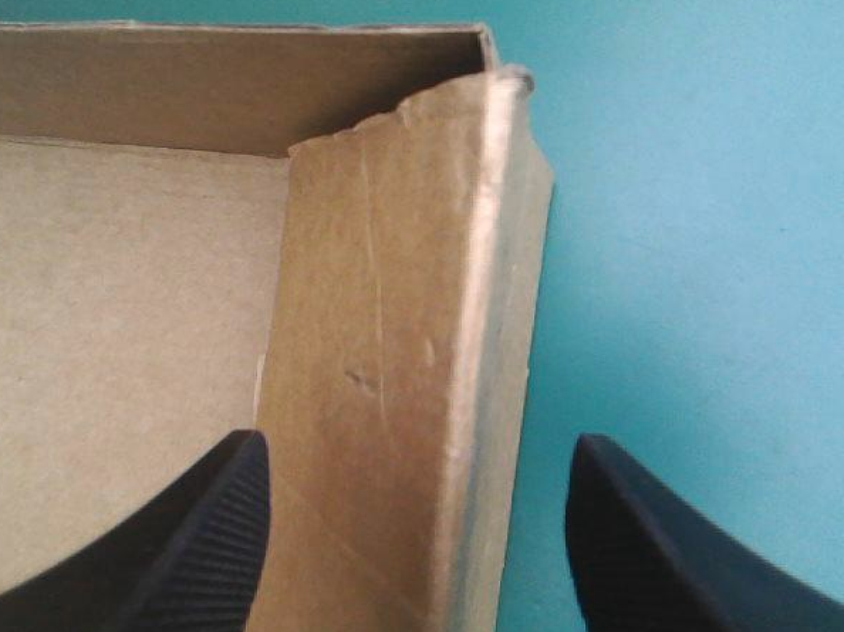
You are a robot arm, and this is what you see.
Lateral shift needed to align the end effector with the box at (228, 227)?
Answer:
left 62 mm
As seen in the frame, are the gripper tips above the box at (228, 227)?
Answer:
no
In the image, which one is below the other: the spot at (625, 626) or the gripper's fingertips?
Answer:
the spot at (625, 626)
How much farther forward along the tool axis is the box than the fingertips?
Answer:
124 mm
